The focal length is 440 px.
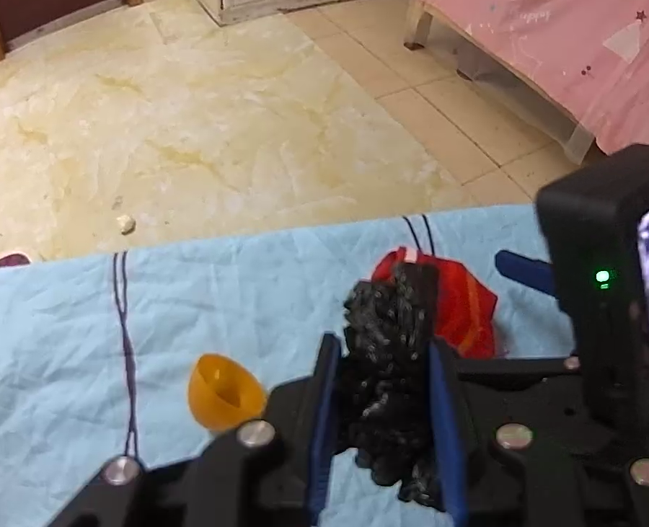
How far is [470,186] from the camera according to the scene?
136.1 cm

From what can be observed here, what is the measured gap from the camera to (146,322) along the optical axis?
0.256 metres

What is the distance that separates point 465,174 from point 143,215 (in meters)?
1.023

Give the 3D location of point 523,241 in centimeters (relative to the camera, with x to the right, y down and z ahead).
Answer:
(14.5, -1.6, 30.4)

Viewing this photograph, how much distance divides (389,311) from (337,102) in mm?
1554

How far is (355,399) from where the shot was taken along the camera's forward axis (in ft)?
0.337

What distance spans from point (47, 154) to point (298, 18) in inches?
50.83

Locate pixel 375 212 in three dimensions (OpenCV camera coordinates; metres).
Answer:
(0.147, -0.149, 1.284)

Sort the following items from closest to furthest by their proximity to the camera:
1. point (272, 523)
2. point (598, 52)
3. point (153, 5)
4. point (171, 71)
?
point (272, 523), point (598, 52), point (171, 71), point (153, 5)

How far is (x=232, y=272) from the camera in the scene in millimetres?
279

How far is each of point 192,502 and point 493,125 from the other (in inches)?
66.91

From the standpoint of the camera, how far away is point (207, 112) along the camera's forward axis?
1.491 m

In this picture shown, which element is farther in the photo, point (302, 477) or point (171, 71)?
point (171, 71)

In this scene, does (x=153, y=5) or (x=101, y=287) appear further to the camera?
(x=153, y=5)

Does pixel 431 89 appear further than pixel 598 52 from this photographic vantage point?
Yes

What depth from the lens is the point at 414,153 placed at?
1.427 m

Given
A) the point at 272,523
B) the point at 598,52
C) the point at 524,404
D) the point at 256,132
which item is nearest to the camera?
the point at 272,523

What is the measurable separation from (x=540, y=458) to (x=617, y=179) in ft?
0.298

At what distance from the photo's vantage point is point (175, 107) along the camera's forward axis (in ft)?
4.945

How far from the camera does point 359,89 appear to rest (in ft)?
5.241

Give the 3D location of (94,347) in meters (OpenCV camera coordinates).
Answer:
(-0.142, 0.051, 0.244)

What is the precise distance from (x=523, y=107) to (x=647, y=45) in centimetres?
59.1

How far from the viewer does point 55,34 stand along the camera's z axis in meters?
1.840
